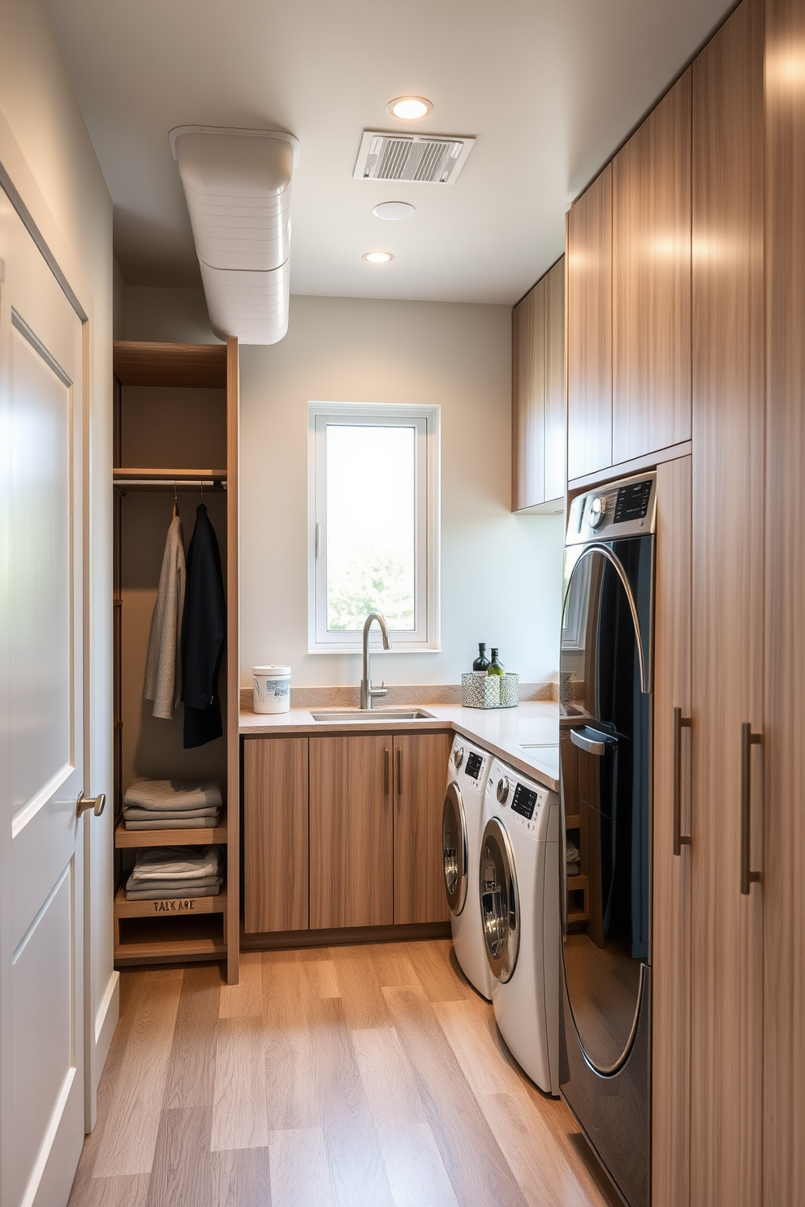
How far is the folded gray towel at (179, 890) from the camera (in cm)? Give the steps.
Edge pixels: (124, 893), (221, 887)
Actual size ≈ 35.3 cm
Apparent size = sqrt((221 - 124)^2 + (893 - 887)^2) = 97 px
Focal length ≈ 900 px
Depth = focal length * actual size / apparent size = 900 * 35.3 / 97 = 327.5 cm
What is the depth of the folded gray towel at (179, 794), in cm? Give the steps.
Edge pixels: (124, 793), (222, 797)
Actual size ≈ 36.4 cm
Apparent size = sqrt((222 - 124)^2 + (797 - 793)^2) = 98 px
Depth = focal length * actual size / apparent size = 900 * 36.4 / 98 = 334.3 cm
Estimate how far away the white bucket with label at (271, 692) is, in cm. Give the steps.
Edge pixels: (271, 665), (271, 713)
Actual size ≈ 19.2 cm
Apparent size = 713 - 665 = 48 px
Depth = focal length * actual size / apparent size = 900 * 19.2 / 48 = 360.0 cm
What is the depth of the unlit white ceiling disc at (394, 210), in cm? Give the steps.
Edge pixels: (372, 210), (415, 210)
Actual size ≈ 14.2 cm
Apparent size = 415 - 372 = 43 px
Depth = focal length * actual size / apparent size = 900 * 14.2 / 43 = 297.2 cm
